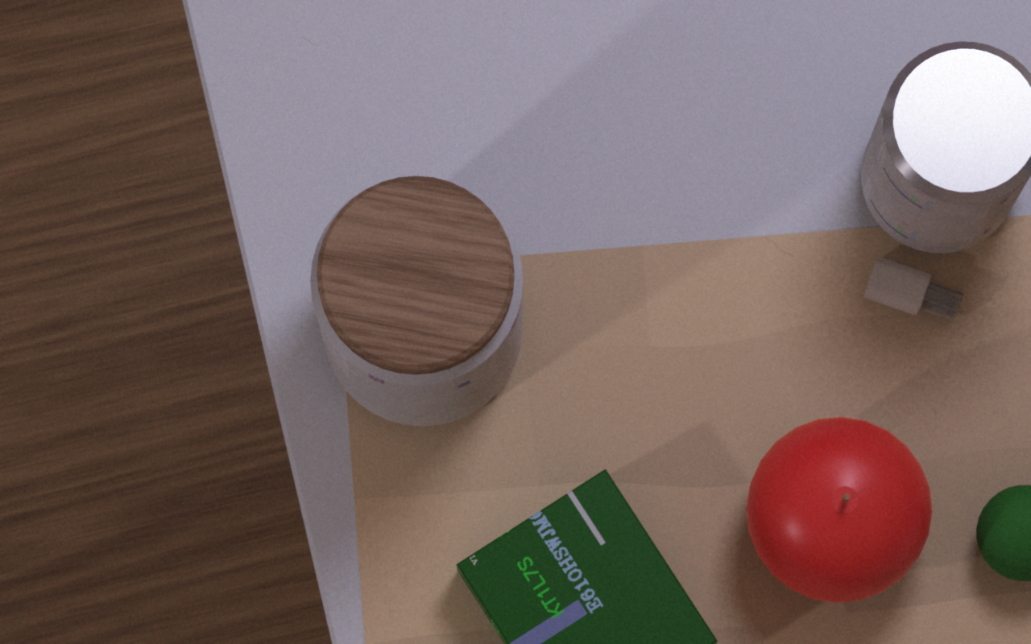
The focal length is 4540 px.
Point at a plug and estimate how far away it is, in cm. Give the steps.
Pixel: (910, 291)
Edges: (870, 276), (959, 307)
Size in the image = sqrt((959 - 870)^2 + (307 - 276)^2) = 94 px
Physical size: about 3.9 cm
Depth = focal length * physical size / size in the image = 4540 * 3.9 / 94 = 188.4 cm
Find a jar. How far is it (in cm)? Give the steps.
Pixel: (419, 299)
Edges: (320, 327), (522, 273)
Size in the image = sqrt((522 - 320)^2 + (327 - 273)^2) = 209 px
Physical size: about 8.2 cm
Depth = focal length * physical size / size in the image = 4540 * 8.2 / 209 = 178.1 cm
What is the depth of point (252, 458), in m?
2.678
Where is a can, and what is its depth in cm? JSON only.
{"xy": [950, 147], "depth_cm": 179.9}
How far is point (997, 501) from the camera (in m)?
1.869
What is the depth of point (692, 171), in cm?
192.3
